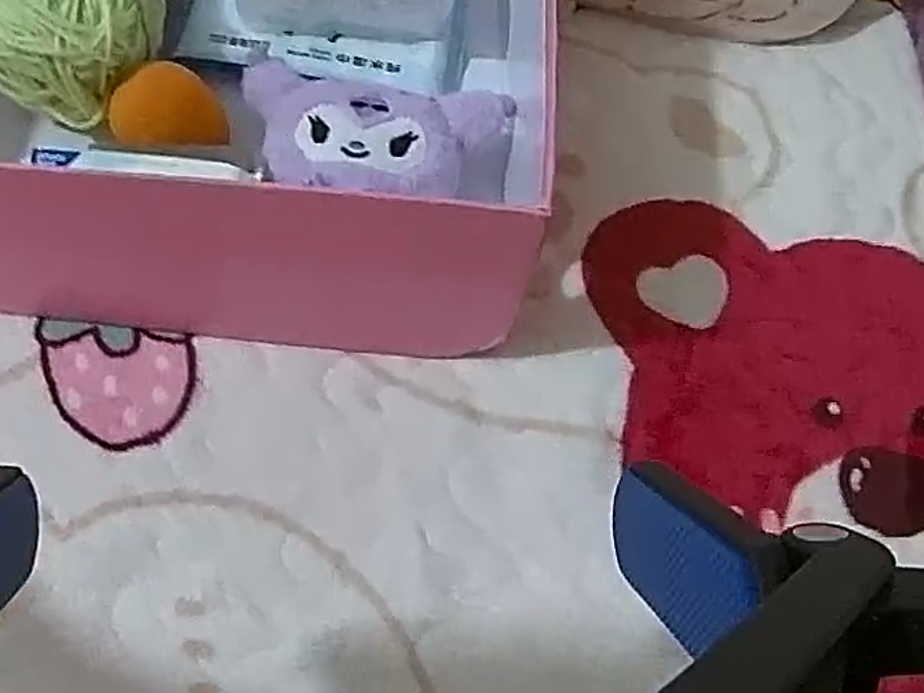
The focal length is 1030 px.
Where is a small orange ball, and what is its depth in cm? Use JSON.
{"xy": [168, 108], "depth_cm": 38.4}
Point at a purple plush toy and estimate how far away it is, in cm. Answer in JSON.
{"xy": [365, 134], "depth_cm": 37.6}
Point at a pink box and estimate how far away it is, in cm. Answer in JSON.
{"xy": [131, 265], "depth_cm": 33.0}
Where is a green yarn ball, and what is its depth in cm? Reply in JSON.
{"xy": [68, 11], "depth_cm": 37.0}
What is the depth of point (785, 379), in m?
0.357
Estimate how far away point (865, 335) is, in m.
0.364
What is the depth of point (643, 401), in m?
0.356
